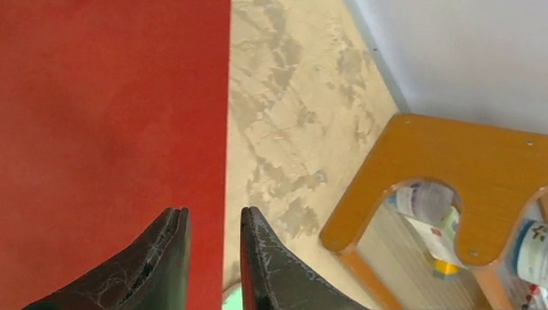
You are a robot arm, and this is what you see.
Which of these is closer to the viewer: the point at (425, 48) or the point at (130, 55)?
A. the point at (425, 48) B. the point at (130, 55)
B. the point at (130, 55)
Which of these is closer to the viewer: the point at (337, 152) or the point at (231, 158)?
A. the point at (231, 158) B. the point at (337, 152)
A. the point at (231, 158)
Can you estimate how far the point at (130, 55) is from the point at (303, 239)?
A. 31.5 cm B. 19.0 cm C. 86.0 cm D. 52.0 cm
A. 31.5 cm
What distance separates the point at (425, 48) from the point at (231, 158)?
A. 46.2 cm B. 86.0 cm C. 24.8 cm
C. 24.8 cm
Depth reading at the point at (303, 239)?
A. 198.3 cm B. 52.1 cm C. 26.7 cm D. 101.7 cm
B. 52.1 cm
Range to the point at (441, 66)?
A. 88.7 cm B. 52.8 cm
B. 52.8 cm
